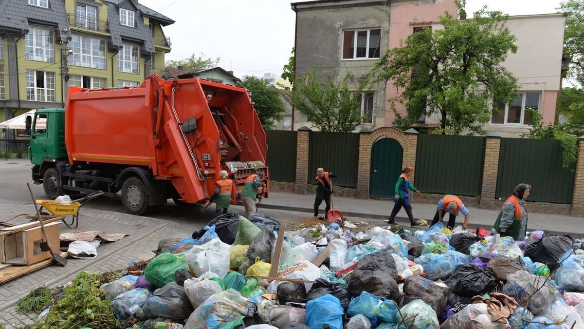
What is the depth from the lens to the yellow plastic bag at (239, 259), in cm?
446.9
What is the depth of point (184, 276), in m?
3.811
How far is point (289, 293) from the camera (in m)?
3.615
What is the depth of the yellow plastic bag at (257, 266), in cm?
412.1
